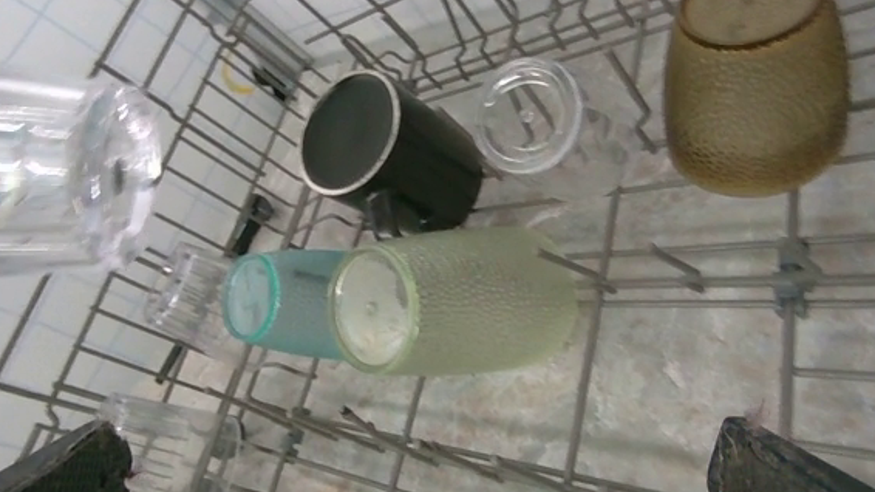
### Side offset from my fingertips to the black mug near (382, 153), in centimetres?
1.7 cm left.

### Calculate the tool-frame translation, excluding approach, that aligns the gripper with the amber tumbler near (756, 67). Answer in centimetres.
12.2 cm right and 3.2 cm up.

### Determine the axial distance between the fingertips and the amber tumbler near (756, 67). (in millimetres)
149 mm.

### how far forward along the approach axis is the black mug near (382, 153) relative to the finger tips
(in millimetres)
253 mm.

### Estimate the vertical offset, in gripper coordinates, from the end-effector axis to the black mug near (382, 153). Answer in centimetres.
3.7 cm down.

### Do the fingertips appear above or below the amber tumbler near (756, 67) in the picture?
Below.

